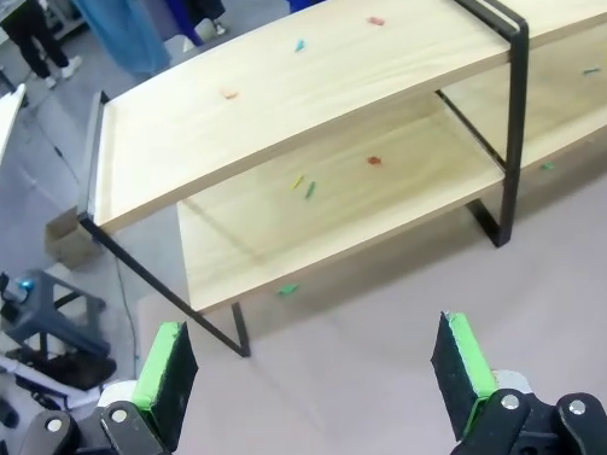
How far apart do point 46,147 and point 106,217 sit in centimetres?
302.7

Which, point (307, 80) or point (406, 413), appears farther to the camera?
point (406, 413)

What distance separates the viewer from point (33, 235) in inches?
89.81

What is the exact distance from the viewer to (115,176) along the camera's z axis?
387 millimetres

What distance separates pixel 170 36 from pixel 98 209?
2741 mm

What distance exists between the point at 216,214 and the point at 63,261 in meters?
1.802

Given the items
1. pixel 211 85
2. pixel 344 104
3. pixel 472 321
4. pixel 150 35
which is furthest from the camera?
pixel 150 35

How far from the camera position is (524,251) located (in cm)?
57.8

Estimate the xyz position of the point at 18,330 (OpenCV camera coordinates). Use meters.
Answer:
(-1.136, 0.419, 1.462)

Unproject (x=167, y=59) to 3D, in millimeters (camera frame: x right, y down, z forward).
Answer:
(-913, -1113, 2683)

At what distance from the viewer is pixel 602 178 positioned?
1.940ft

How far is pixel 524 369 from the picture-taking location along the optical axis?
493mm

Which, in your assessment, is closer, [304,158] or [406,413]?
[406,413]

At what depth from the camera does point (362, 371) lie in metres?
0.561

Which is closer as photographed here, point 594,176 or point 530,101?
point 530,101

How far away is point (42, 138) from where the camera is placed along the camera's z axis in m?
2.913

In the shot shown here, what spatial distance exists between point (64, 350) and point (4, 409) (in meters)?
0.537

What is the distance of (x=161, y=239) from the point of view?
6.365 ft

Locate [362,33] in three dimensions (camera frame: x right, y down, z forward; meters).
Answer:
(0.057, -0.188, 0.394)

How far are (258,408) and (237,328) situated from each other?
129 millimetres

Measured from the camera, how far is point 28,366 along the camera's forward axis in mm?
1443

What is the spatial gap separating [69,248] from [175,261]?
1.949 feet

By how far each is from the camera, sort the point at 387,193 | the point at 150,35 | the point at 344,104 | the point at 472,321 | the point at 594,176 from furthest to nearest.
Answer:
the point at 150,35, the point at 594,176, the point at 472,321, the point at 387,193, the point at 344,104
